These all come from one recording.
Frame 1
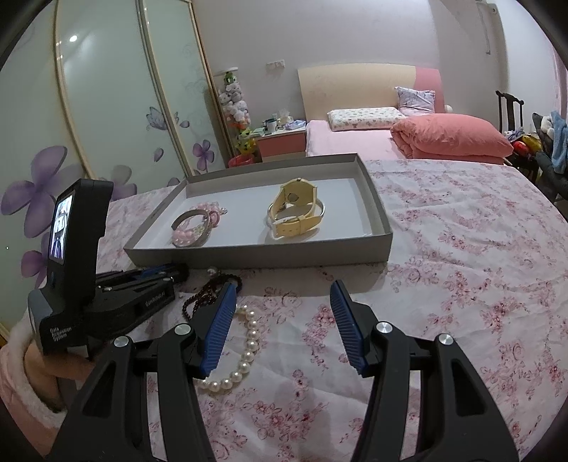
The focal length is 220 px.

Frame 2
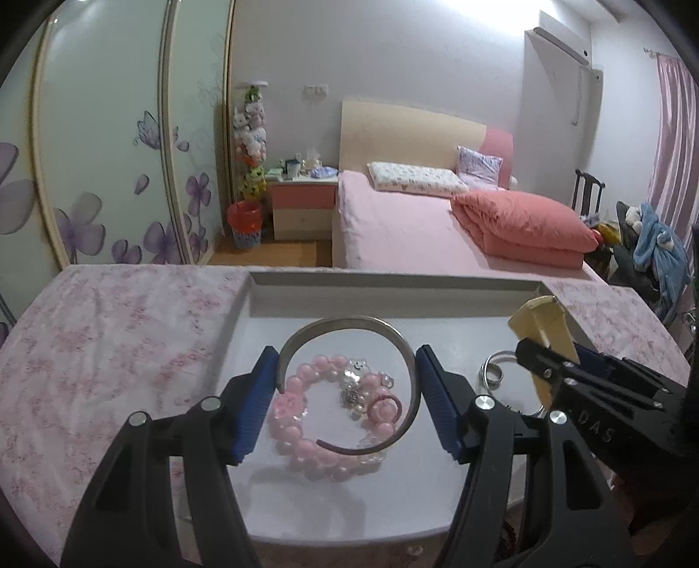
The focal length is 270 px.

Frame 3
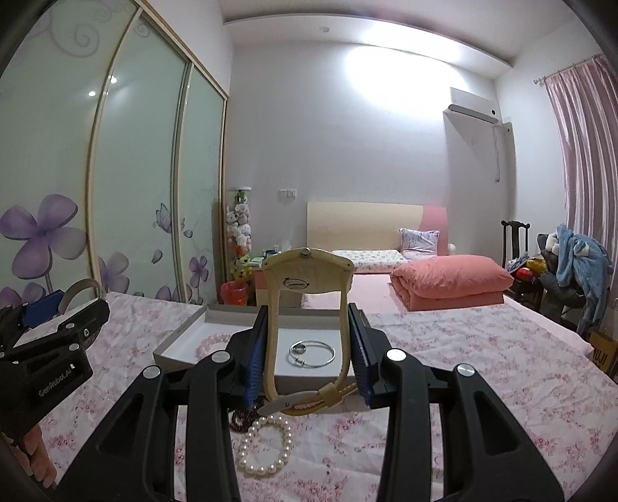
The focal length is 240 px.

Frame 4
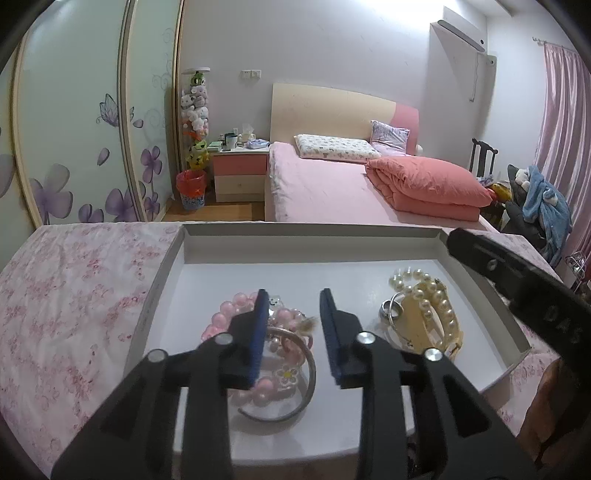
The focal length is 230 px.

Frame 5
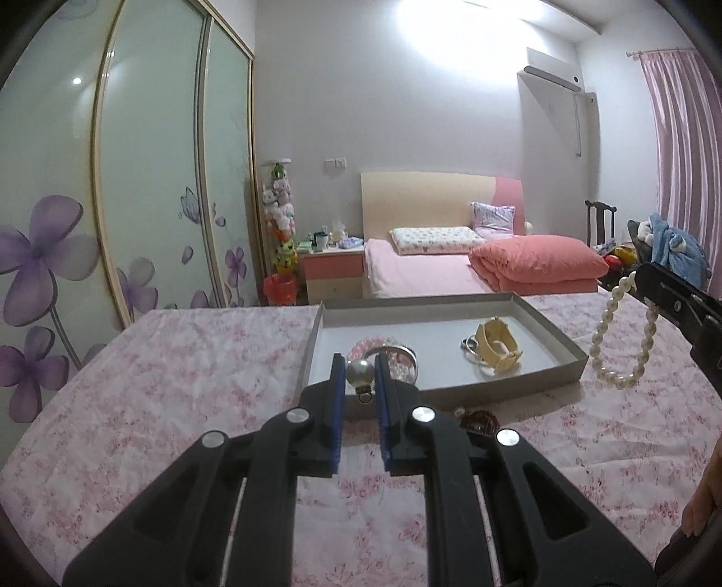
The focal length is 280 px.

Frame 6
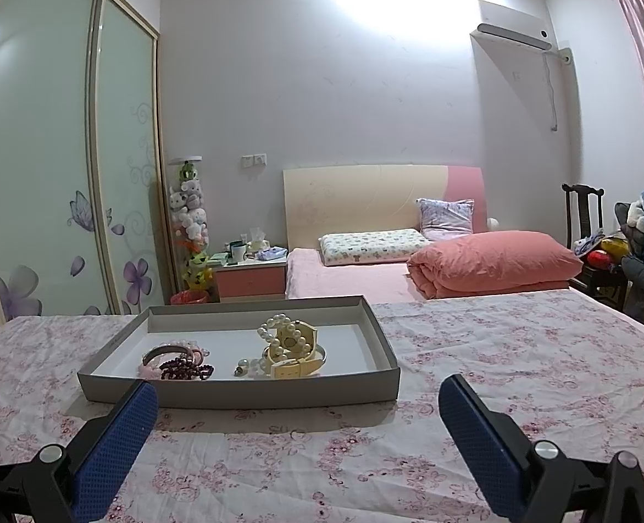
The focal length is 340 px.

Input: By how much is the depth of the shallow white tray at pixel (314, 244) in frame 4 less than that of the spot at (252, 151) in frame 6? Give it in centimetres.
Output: 199.3 cm
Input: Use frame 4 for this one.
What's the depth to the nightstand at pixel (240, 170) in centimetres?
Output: around 170.4 cm
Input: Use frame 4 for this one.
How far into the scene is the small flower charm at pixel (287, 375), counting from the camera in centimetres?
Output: around 13.0 cm
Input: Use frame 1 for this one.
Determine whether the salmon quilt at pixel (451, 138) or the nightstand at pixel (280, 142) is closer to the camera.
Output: the salmon quilt
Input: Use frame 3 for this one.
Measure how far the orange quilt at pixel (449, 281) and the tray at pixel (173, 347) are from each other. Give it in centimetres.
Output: around 123.4 cm
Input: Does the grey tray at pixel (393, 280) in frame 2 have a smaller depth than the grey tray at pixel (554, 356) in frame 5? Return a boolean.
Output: true
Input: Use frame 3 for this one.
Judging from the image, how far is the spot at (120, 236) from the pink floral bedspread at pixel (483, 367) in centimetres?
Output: around 146.0 cm
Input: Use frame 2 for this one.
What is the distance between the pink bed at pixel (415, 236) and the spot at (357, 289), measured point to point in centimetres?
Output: around 93.3 cm
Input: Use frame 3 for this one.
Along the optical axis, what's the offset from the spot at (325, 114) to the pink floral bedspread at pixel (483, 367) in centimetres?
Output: around -189.8 cm
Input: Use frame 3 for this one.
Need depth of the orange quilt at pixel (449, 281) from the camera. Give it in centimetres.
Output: around 109.7 cm
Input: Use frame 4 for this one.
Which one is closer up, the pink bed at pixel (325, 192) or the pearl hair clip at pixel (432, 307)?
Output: the pearl hair clip
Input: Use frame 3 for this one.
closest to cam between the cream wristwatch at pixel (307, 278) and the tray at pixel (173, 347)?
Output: the cream wristwatch
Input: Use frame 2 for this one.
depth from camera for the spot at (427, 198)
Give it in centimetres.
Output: around 155.3 cm
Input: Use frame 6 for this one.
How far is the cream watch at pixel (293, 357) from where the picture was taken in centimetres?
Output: around 35.1 cm
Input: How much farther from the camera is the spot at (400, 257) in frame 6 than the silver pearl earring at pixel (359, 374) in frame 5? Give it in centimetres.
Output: 179.0 cm
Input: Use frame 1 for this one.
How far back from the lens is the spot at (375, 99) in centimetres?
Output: around 166.6 cm
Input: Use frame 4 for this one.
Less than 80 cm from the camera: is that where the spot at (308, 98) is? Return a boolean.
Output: false
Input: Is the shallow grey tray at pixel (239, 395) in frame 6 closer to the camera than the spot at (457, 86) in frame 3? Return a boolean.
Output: true
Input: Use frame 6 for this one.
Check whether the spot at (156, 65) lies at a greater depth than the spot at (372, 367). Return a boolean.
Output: true
